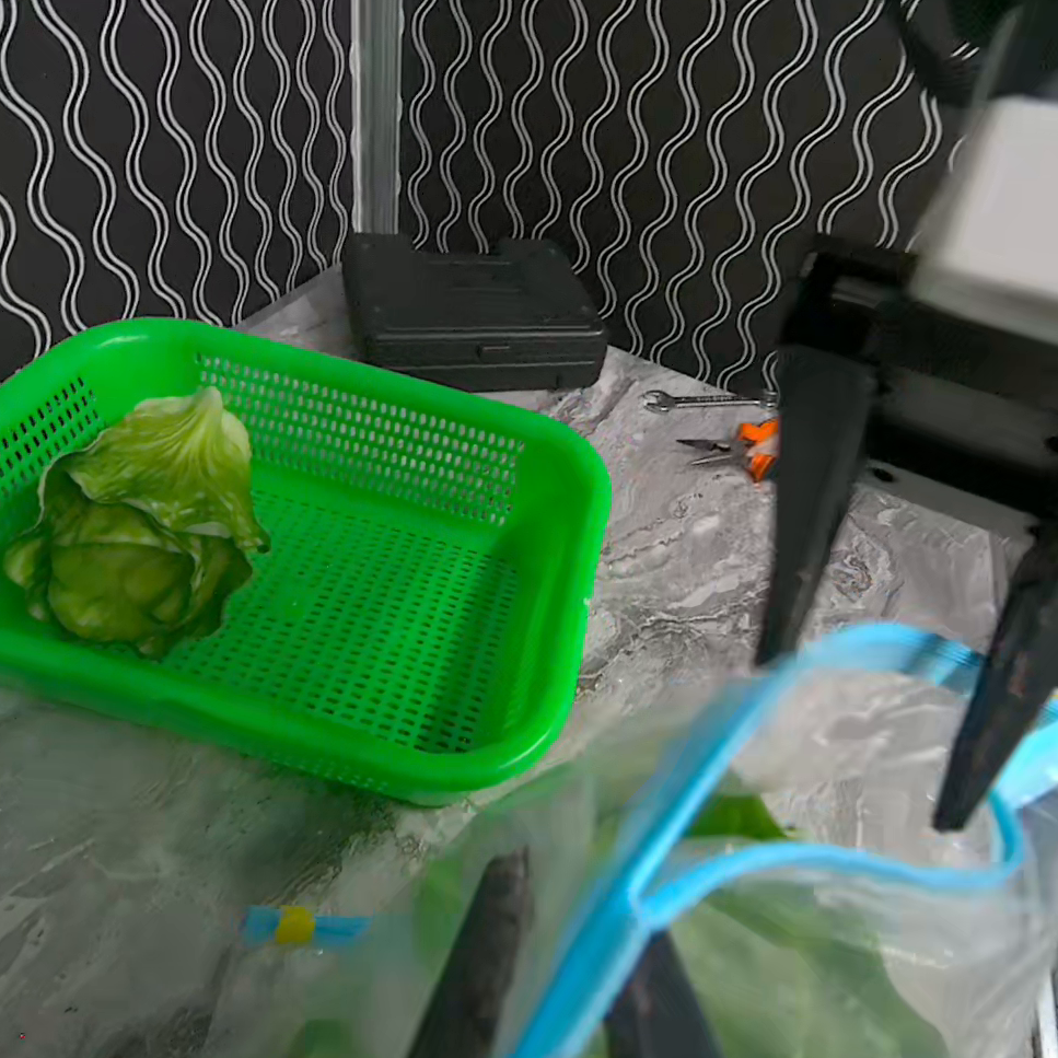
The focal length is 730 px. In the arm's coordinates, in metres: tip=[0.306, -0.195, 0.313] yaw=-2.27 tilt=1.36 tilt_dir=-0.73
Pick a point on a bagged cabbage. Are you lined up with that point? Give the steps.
Bagged cabbage: at (129, 562)
Spot straight below the gripper: below the picture
Offset right in the picture: about -0.204 m
Offset up in the picture: about 0.235 m
Picture right, in the arm's axes = (cos(yaw), sin(yaw)) = (cos(-2.27), sin(-2.27)) = (-0.644, -0.765)
Picture up, in the arm's axes = (-sin(yaw), cos(yaw)) = (0.765, -0.644)
Move = offset right * picture right + offset up * picture up = -0.204 * (-0.644, -0.765) + 0.235 * (0.765, -0.644) = (0.311, 0.005) m
Target = tip + move = (0.306, -0.195) + (0.311, 0.005) = (0.617, -0.190) m
Length of the move = sqrt(0.311^2 + 0.005^2) = 0.311 m
Lined up (within 0.02 m)? 0.311 >= 0.02, so no
